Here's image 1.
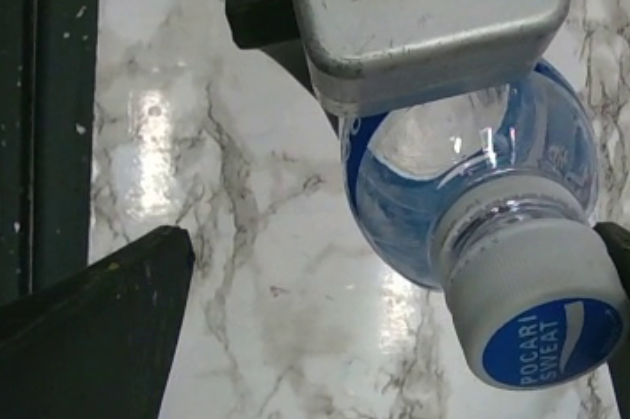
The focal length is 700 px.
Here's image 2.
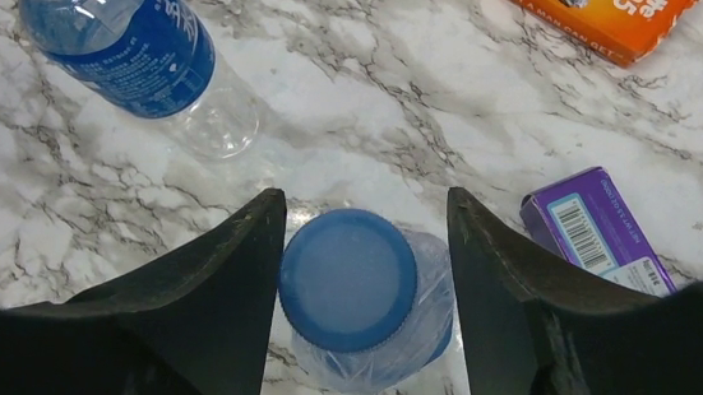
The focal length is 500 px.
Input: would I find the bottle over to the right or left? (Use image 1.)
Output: right
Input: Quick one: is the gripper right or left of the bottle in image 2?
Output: right
